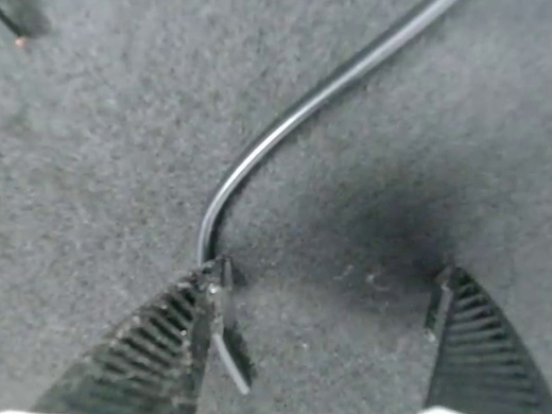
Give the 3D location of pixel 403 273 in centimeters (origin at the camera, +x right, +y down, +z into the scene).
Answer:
(3.2, 1.7, 12.3)

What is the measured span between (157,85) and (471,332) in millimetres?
81

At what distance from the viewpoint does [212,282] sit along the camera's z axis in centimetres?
11.2

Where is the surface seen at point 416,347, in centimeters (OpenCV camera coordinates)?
(3.9, 3.9, 13.6)

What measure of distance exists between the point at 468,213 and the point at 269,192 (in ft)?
0.154

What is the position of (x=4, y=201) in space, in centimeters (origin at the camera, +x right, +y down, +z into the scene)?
(-6.5, -0.1, 11.5)

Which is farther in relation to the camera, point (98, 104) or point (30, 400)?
point (30, 400)

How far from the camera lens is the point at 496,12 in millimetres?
92

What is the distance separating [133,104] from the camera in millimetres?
102

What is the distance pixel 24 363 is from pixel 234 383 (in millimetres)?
62

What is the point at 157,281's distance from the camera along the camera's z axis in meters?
0.126

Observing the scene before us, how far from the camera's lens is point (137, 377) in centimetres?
8.5

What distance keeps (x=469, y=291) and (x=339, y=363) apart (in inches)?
1.88

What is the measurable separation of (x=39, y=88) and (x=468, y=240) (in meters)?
0.103

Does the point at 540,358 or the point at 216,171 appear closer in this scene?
the point at 216,171

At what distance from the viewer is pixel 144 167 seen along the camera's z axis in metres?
0.109

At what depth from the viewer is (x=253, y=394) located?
0.485 ft

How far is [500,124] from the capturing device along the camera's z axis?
10.3cm

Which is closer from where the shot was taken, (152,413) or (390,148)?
(152,413)

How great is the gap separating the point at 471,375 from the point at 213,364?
7.7 centimetres

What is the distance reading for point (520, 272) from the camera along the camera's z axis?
122 mm

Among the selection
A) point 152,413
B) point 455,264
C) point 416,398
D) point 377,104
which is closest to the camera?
point 152,413

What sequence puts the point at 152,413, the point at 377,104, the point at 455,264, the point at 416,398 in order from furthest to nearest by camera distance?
the point at 416,398 → the point at 455,264 → the point at 377,104 → the point at 152,413
